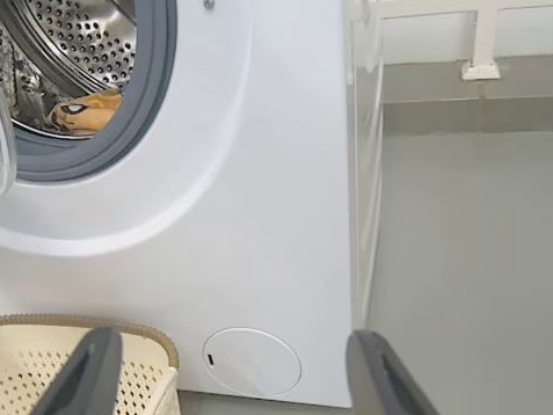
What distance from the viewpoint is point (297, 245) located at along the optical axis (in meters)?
0.483

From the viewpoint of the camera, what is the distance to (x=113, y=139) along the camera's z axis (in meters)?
0.485

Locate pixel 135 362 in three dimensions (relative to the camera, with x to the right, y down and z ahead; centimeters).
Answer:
(-14.3, 15.8, 56.3)

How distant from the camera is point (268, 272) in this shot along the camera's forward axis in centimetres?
50.5

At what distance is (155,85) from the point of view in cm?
44.9

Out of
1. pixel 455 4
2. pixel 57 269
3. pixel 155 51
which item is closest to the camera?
pixel 155 51

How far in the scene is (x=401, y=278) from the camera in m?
0.798

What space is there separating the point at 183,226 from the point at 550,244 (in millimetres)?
574

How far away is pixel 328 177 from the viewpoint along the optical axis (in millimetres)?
445

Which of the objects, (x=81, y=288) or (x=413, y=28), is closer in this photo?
(x=81, y=288)

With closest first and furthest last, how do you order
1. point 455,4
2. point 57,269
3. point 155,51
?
point 155,51, point 57,269, point 455,4

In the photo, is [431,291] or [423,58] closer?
[431,291]

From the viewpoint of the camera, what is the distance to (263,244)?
0.489m

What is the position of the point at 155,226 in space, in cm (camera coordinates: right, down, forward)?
(-10.8, 1.7, 50.9)

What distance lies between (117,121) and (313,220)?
0.182m

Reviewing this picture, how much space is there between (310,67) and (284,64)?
1.8cm

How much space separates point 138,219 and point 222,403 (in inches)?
9.65

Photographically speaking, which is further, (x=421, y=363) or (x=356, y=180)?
(x=421, y=363)

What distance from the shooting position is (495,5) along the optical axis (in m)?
1.083

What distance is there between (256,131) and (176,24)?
9.8cm

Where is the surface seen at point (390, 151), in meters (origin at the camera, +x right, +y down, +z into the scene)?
(0.219, -0.108, 1.146)

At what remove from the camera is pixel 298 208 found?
0.463 m

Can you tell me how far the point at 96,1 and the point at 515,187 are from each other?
70.8cm
